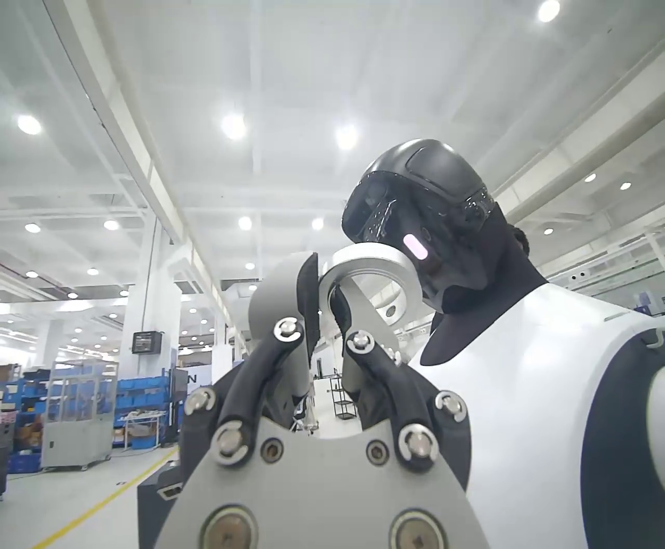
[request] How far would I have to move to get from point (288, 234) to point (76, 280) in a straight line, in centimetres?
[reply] ~565.5 centimetres
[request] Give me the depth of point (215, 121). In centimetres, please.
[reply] ~396.1 centimetres
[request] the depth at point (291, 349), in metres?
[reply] ~0.085 metres
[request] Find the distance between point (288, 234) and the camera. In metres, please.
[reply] ~6.446 metres
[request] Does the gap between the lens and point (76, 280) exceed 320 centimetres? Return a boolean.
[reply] true
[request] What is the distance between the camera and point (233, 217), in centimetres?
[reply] ~581.1 centimetres
